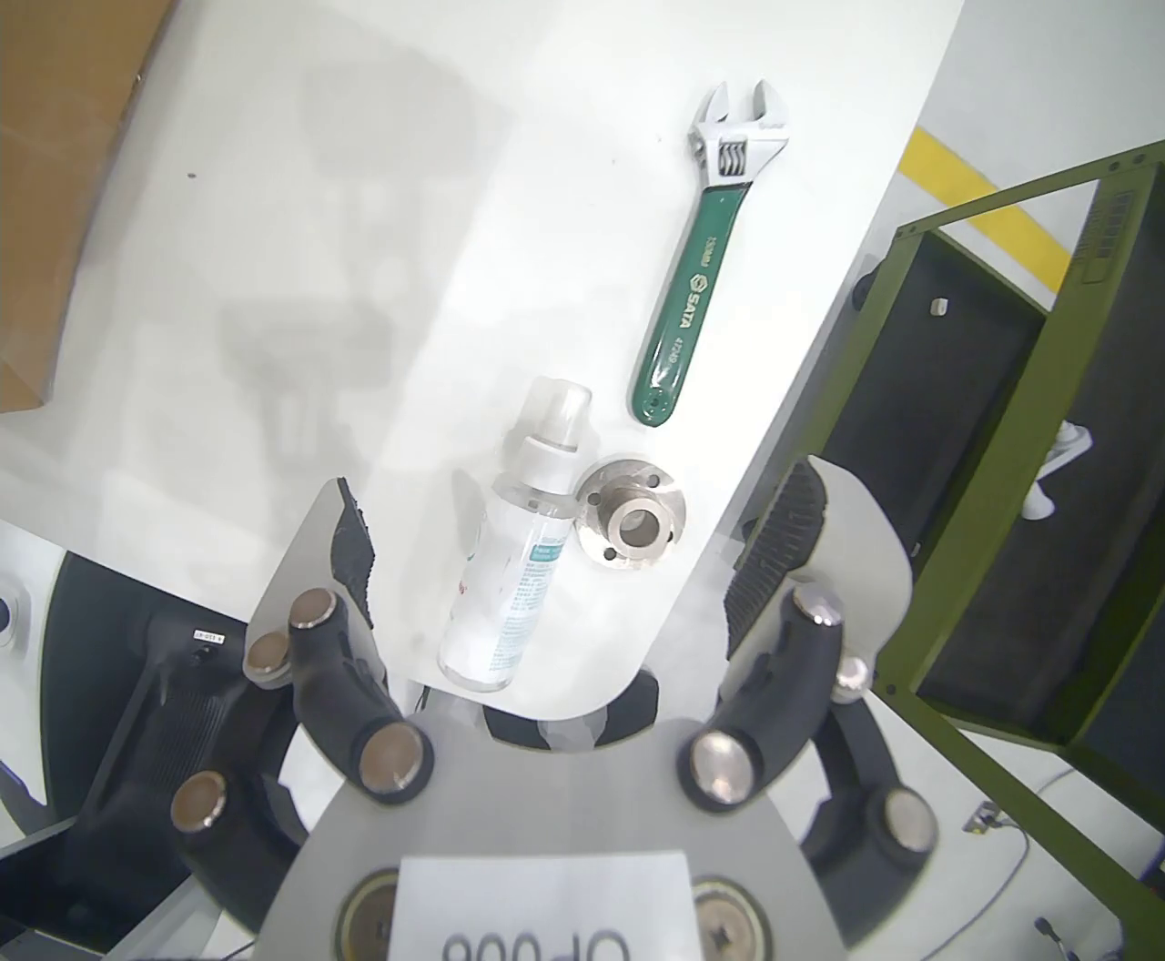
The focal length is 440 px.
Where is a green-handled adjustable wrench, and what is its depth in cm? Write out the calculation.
Position in the image: (730, 151)
Opposite edges: (632, 387), (762, 80)
Span in pixels = sqrt((762 - 632)**2 + (387 - 80)**2) = 333 px
True span ~ 14.6 cm
Distance = focal length * true span / span in pixels = 440 * 14.6 / 333 = 19.3 cm
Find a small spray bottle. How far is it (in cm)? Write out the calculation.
Position in the image: (528, 519)
Opposite edges: (469, 689), (571, 383)
Span in pixels = sqrt((571 - 469)**2 + (689 - 383)**2) = 323 px
True span ~ 14.3 cm
Distance = focal length * true span / span in pixels = 440 * 14.3 / 323 = 19.5 cm
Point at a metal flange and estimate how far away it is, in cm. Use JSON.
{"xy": [633, 511], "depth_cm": 19.8}
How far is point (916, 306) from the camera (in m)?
0.718
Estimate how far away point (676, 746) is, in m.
0.058
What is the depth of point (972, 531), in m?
0.449
